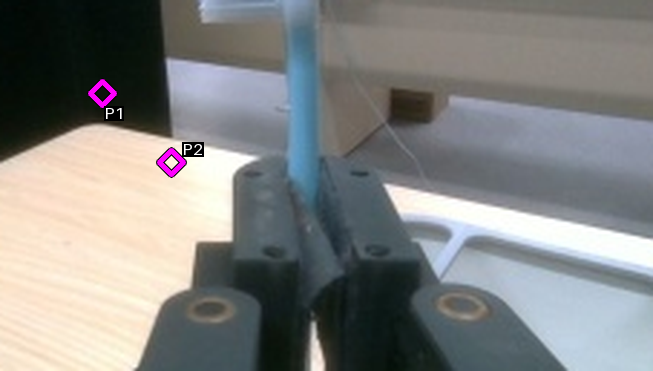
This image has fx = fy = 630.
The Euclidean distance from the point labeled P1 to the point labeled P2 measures 106.6 centimetres.
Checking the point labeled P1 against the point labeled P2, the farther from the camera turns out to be the point labeled P1.
